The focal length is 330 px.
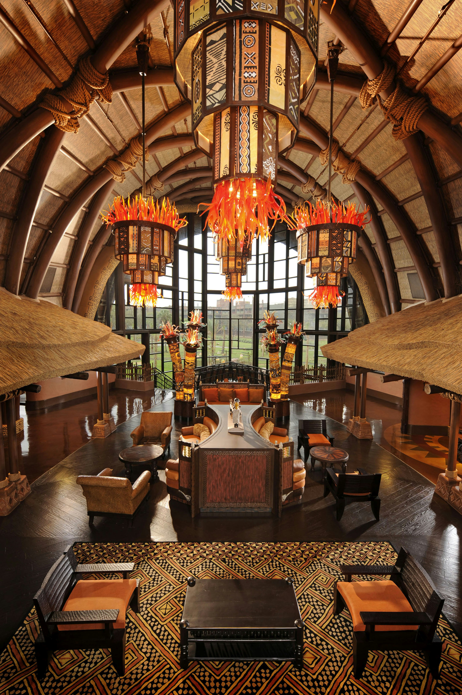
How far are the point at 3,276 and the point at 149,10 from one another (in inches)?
191

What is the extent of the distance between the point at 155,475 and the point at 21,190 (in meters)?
5.81

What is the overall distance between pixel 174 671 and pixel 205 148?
4.26 meters

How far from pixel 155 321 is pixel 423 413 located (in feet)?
40.0

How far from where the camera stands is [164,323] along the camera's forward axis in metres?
17.5

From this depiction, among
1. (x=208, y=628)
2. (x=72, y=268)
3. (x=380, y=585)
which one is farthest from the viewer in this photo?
(x=72, y=268)

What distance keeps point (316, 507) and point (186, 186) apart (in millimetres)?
14189

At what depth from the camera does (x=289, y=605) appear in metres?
3.14

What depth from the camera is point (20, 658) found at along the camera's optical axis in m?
3.01

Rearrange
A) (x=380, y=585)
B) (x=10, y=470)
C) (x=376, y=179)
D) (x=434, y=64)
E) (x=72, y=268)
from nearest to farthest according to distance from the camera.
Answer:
(x=380, y=585), (x=434, y=64), (x=10, y=470), (x=376, y=179), (x=72, y=268)

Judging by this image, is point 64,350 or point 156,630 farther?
point 64,350

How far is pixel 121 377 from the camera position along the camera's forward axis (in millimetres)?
14742

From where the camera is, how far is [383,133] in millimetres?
6539

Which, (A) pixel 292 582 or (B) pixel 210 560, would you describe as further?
(B) pixel 210 560

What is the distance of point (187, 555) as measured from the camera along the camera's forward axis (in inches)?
173

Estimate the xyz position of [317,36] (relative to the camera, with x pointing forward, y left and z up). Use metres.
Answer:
(1.72, -0.46, 1.64)

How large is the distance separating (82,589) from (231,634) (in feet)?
5.06

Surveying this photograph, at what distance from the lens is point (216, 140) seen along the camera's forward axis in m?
1.71

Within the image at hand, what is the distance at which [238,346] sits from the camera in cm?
2036

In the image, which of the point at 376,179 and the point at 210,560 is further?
the point at 376,179

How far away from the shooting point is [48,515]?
17.1 feet

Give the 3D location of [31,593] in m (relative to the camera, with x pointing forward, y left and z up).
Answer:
(3.73, 2.27, -2.81)

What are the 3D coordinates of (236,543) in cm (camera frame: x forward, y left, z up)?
(467, -7, -280)
